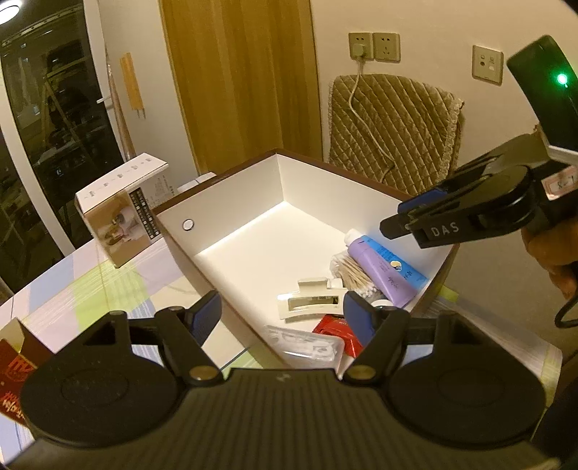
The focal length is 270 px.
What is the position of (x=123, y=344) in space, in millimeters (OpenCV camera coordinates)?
(-48, 35, 66)

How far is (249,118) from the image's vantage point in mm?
717

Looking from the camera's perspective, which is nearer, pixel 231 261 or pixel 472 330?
pixel 472 330

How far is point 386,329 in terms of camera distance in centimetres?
8.1

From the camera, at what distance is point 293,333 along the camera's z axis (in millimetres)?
262

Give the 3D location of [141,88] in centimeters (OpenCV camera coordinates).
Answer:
(-47.1, -47.0, 71.1)

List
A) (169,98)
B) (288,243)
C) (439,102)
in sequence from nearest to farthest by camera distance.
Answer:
(288,243)
(439,102)
(169,98)

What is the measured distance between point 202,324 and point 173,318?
0.021m

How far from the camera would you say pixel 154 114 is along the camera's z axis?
2.380 ft

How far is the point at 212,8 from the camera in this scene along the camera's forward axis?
0.481 meters

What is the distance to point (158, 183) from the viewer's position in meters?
0.449

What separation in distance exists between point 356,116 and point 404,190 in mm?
264

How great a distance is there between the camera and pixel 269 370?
61 millimetres

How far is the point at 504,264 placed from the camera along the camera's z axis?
650mm

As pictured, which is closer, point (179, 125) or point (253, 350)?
point (253, 350)

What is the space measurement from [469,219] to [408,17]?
721 millimetres

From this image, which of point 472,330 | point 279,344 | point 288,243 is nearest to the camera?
point 472,330

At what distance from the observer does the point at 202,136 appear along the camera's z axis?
0.640m

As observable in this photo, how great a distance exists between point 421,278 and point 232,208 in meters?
0.321

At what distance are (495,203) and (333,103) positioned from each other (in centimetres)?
78.5

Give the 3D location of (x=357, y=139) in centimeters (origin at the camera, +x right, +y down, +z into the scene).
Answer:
(22.9, -28.2, 78.1)

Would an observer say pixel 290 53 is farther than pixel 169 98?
Yes

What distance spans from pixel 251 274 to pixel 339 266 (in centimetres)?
13.2
